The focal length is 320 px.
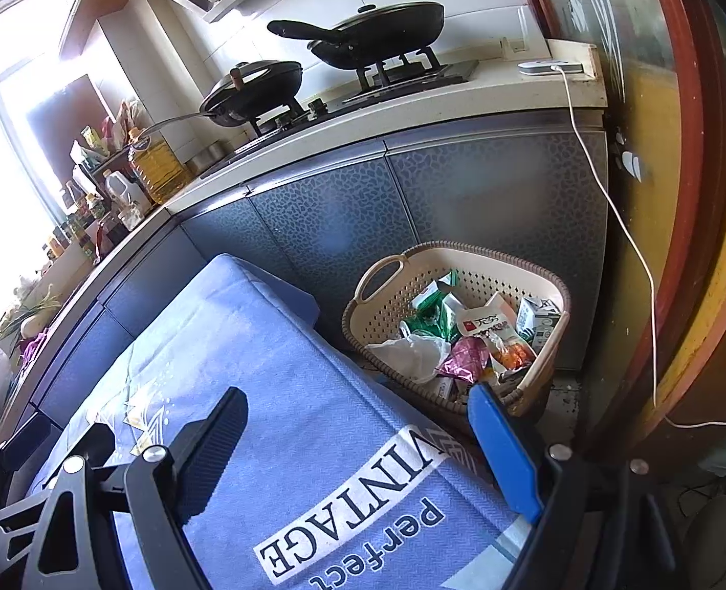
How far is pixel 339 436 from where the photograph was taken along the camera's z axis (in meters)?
0.208

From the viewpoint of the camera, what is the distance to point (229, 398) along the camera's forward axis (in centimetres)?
9.9

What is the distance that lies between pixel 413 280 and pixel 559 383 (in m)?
0.596

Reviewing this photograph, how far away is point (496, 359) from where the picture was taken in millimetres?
326

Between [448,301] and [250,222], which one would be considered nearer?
[448,301]

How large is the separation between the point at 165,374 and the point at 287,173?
45.5 cm

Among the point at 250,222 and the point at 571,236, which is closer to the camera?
the point at 571,236

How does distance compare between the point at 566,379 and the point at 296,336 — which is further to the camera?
the point at 566,379

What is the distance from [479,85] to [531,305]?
12.17 inches

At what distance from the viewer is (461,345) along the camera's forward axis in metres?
0.368

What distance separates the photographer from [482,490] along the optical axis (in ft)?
0.500

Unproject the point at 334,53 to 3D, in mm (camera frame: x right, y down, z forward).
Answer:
(-56, -496, 502)

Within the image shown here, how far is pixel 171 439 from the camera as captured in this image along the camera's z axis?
0.852 feet

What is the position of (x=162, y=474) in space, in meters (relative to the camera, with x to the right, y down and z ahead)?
(-0.052, 0.046, 0.059)

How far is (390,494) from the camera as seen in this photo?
0.172 meters

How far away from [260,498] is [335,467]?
7.0 centimetres

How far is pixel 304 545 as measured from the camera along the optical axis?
0.529ft

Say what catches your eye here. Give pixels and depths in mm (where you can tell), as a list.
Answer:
- white plastic bag [411, 354]: 385 mm
- pink wrapper [465, 359]: 348 mm
- white cable [621, 223]
- beige perforated basket [554, 285]: 343 mm
- blue tablecloth [253, 367]: 277 mm
